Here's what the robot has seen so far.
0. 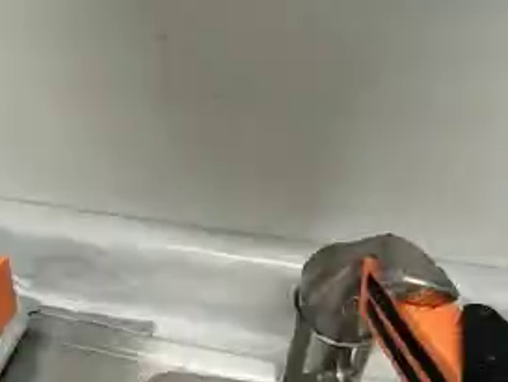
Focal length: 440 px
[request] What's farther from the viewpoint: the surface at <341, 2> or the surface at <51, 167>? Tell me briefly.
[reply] The surface at <51, 167> is the farther one.
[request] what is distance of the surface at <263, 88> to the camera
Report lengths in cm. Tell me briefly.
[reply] 29.0 centimetres or so.
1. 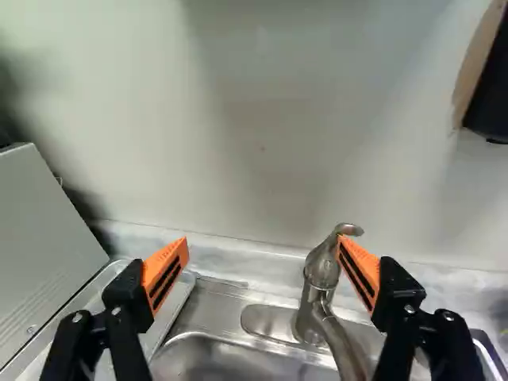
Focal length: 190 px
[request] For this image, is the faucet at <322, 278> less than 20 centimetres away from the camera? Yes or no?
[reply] No.
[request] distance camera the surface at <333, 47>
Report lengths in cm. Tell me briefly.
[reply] 21.0 centimetres or so.
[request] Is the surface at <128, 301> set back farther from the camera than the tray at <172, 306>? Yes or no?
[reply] No.
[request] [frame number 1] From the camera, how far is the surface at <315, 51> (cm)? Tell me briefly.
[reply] I'd estimate 21.5 centimetres.
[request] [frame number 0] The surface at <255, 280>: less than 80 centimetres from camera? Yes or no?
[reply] Yes.
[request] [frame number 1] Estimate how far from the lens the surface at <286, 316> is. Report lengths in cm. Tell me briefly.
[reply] About 36.0 centimetres.
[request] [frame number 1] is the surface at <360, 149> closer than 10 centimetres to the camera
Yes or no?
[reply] No.
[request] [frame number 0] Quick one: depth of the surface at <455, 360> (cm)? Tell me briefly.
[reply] 13.4 centimetres or so.
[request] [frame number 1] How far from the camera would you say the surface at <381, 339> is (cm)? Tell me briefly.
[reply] About 32.5 centimetres from the camera.
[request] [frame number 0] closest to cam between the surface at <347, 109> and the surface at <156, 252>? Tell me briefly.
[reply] Should be the surface at <347, 109>.
